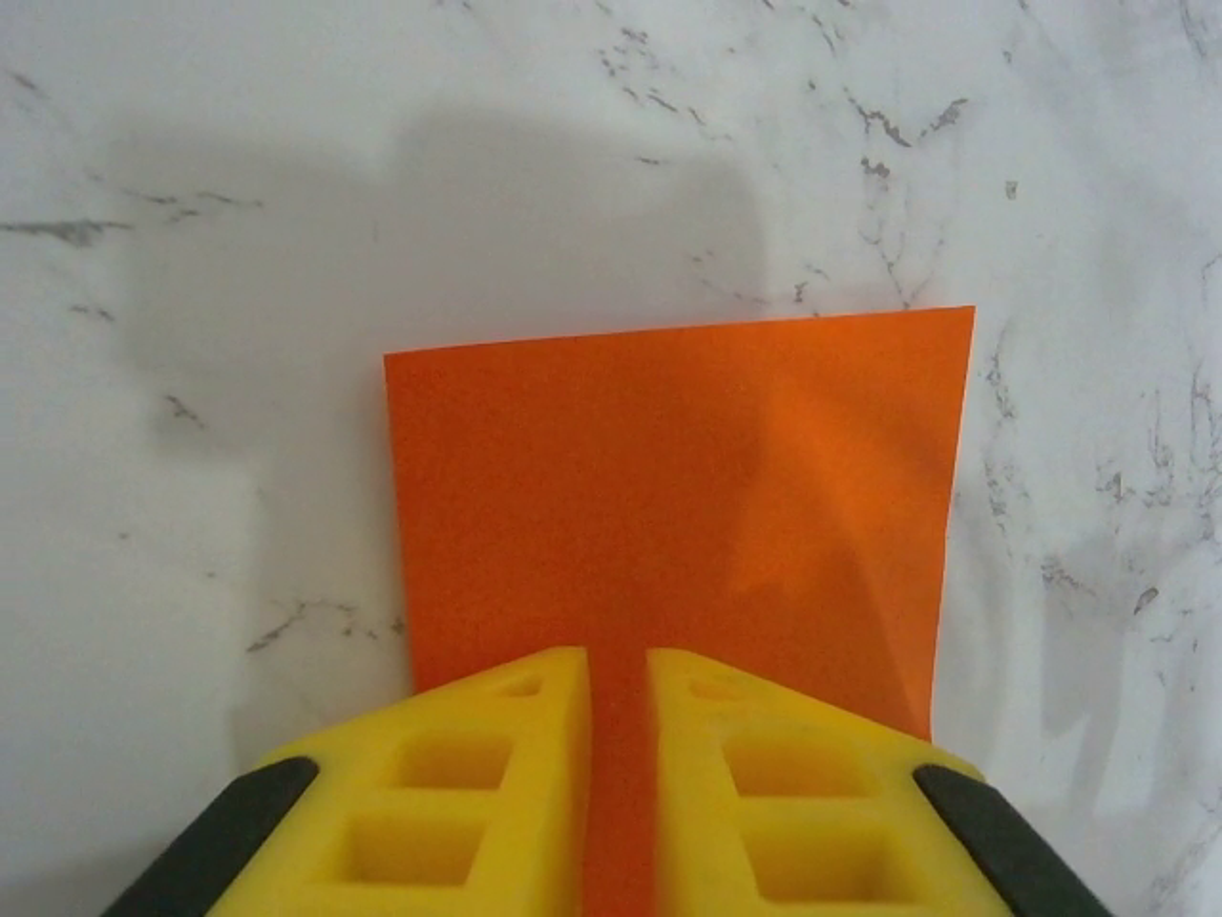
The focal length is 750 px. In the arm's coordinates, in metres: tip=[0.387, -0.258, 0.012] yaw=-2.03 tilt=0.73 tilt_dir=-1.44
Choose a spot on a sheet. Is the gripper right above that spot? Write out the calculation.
Sheet: at (669, 478)
Where the gripper would land: (613, 686)
Offset right in the image ≈ 0.008 m
Offset up in the image ≈ 0.027 m
Image right, in the arm's axes = (cos(yaw), sin(yaw)) = (cos(-2.03), sin(-2.03)) = (-0.443, -0.896)
Image up, in the arm's axes = (-sin(yaw), cos(yaw)) = (0.896, -0.443)
Move = offset right × image right + offset up × image up = 0.008 × (-0.443, -0.896) + 0.027 × (0.896, -0.443) = (0.021, -0.019) m
New position = tip + move = (0.387, -0.258) + (0.021, -0.019) = (0.408, -0.277) m
Distance to move = √(0.021² + (-0.019)²) = 0.028 m
Lined up (within 0.02 m)? 0.028 ≥ 0.02, so no
